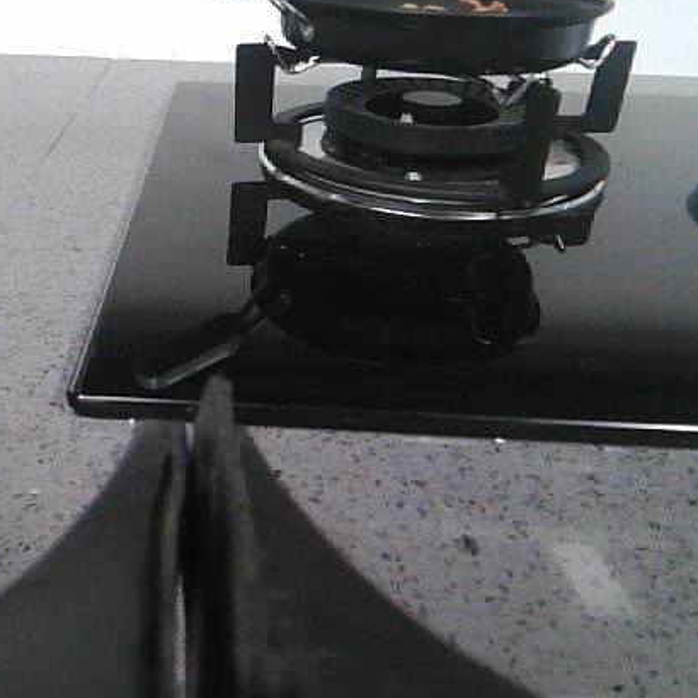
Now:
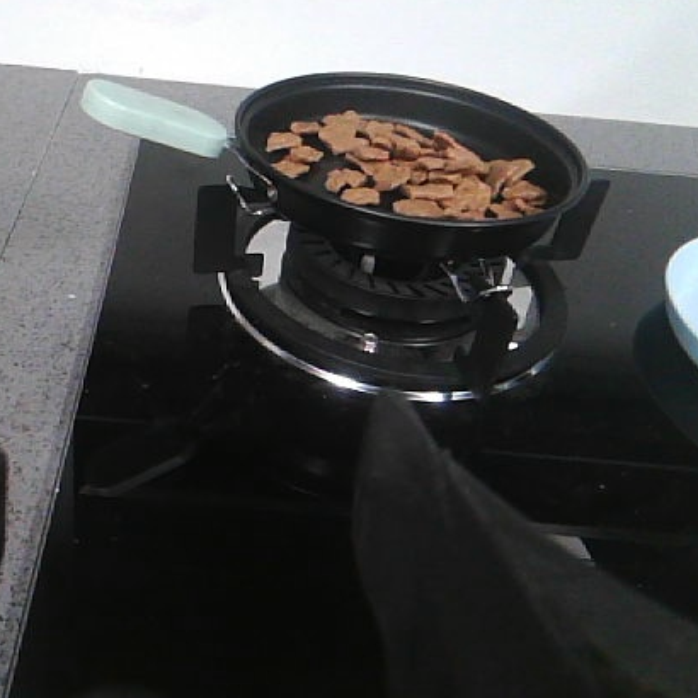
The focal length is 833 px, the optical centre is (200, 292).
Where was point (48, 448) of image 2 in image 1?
[100, 258]
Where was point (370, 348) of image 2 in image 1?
[413, 179]
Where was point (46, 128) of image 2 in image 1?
[86, 85]
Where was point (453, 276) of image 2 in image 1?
[490, 89]
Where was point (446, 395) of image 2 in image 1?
[493, 215]
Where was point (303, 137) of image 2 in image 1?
hidden
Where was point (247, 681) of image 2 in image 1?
[313, 383]
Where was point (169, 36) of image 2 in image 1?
[199, 15]
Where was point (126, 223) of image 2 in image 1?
[166, 132]
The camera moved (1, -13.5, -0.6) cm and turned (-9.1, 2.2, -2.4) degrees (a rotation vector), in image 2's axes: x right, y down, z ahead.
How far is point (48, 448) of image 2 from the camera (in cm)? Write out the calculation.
In image 1: (100, 258)
Lens distortion: small
Without the rotation = (100, 258) rotated by (9.1, -2.2, 2.4) degrees = (69, 118)
Parallax in y = 118 − 448 = -330 px
Pixels from centre = 118 − 292 = -174 px
Depth = (focal length × move down − pixels from centre × move ahead) / parallax = (833 × (-13.5) − (-174) × (-0.6)) / (-330) = (-11245.5 − 104.4) / (-330) = -11349.9 / (-330) = 34.4 cm
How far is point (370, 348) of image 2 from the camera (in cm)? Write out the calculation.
In image 1: (413, 179)
Lens distortion: small
Without the rotation = (413, 179) rotated by (9.1, -2.2, 2.4) degrees = (393, 51)
Parallax in y = 51 − 348 = -297 px
Pixels from centre = 51 − 292 = -241 px
Depth = (focal length × move down − pixels from centre × move ahead) / parallax = (833 × (-13.5) − (-241) × (-0.6)) / (-297) = (-11245.5 − 144.6) / (-297) = -11390.1 / (-297) = 38.4 cm
